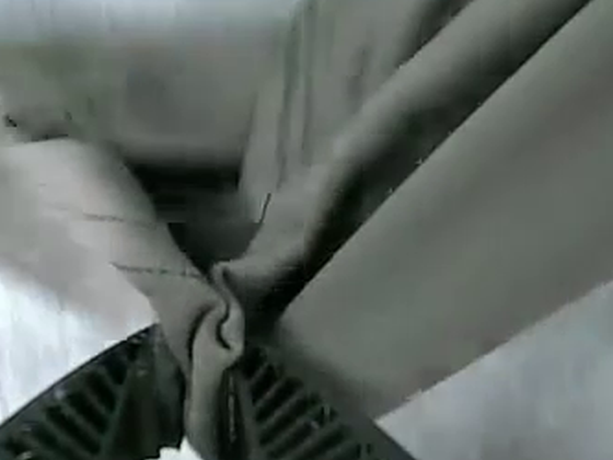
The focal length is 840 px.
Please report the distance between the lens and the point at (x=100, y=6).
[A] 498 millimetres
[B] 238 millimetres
B

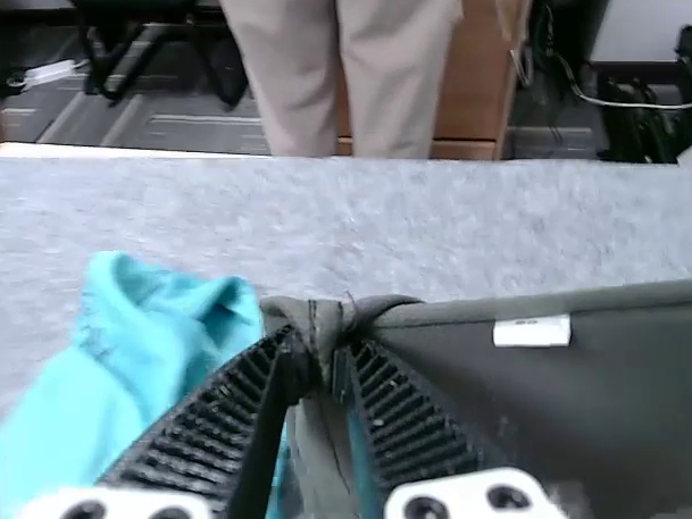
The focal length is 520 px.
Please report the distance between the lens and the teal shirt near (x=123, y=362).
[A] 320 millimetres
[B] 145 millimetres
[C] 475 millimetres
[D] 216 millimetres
A

